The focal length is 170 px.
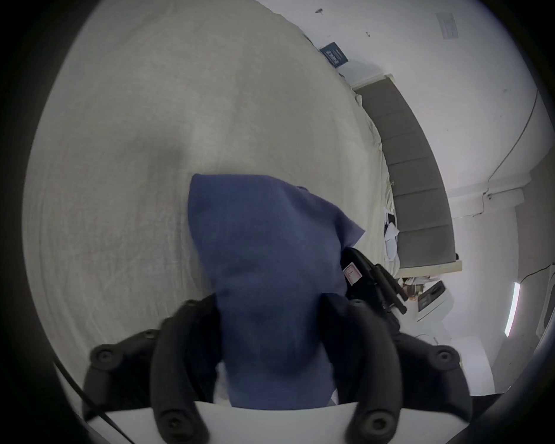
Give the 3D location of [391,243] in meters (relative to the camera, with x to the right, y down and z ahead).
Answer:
(0.412, 0.078, 0.516)

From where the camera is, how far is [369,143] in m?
0.542

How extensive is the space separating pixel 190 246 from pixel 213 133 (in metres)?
0.085

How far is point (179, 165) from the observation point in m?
0.092

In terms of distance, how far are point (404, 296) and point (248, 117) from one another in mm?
242

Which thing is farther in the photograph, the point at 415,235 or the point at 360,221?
the point at 415,235

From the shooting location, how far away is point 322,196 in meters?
0.217

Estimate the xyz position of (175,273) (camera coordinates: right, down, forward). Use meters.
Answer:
(-0.061, 0.031, 0.085)

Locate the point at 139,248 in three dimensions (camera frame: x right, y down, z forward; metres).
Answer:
(-0.075, 0.015, 0.070)

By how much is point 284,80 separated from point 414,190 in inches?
28.09

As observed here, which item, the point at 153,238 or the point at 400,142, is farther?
the point at 400,142

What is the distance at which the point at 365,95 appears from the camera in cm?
75.5

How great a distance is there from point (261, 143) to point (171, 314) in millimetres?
157

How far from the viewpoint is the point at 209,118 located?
10.9 cm

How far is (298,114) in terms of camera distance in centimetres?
20.8

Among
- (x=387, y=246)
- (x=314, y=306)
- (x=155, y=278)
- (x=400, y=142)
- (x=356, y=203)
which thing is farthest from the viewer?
(x=400, y=142)

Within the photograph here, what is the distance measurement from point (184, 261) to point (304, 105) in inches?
10.66

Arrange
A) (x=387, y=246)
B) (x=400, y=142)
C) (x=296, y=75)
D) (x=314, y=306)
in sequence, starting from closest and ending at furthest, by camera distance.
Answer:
(x=314, y=306) → (x=296, y=75) → (x=387, y=246) → (x=400, y=142)

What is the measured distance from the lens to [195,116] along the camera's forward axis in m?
0.100

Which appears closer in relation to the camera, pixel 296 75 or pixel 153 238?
pixel 153 238

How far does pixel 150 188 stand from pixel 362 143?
0.562m

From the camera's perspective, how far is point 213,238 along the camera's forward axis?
9.4 cm

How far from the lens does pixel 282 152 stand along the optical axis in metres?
0.170
